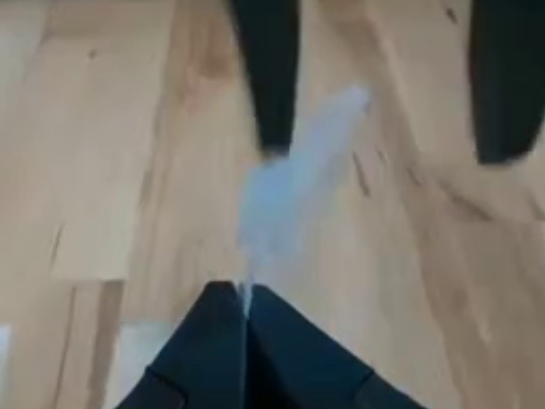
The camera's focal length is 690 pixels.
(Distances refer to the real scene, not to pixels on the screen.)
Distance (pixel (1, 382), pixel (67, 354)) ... 2.6 cm
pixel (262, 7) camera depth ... 8.6 cm
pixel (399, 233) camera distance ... 30.3 cm
